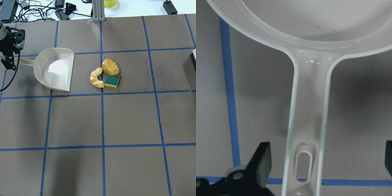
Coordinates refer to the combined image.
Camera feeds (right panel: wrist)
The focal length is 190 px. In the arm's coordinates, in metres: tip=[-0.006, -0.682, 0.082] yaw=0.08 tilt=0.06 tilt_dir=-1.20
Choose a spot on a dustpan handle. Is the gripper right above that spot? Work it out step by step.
Dustpan handle: at (304, 134)
Spot straight below the gripper: (326, 137)
Gap right in the image: about -0.019 m
Gap up in the image: about 0.005 m
Image right, in the arm's axes = (cos(yaw), sin(yaw)) = (cos(0.08), sin(0.08)) = (0.997, 0.080)
Image up, in the arm's axes = (-sin(yaw), cos(yaw)) = (-0.080, 0.997)
Move = gap right * image right + gap up * image up = -0.019 * (0.997, 0.080) + 0.005 * (-0.080, 0.997) = (-0.019, 0.003) m
Goal = tip + move = (-0.006, -0.682) + (-0.019, 0.003) = (-0.025, -0.679) m
Length of the move = sqrt((-0.019)^2 + 0.003^2) = 0.019 m
Lined up (within 0.02 m)? 0.019 < 0.02, so yes
